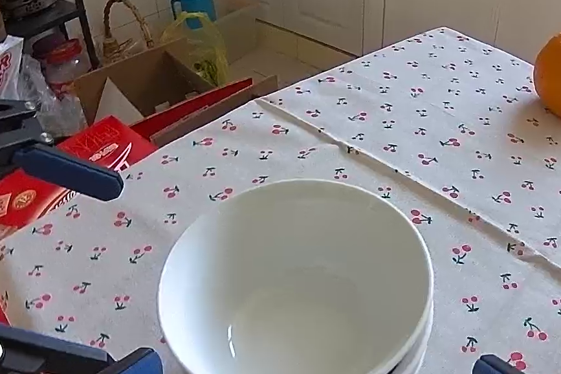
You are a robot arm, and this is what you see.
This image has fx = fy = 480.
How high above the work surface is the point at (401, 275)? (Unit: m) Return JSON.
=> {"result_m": 0.079}
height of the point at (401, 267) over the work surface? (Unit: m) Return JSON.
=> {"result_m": 0.082}
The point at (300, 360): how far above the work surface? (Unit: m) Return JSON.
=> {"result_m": 0.043}
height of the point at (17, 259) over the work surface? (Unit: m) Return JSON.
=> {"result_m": 0.000}
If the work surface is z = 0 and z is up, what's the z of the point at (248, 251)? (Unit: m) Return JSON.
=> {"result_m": 0.068}
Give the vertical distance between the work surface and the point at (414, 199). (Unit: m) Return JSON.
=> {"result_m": 0.000}
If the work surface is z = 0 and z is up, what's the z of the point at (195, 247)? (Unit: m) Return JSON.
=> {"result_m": 0.083}
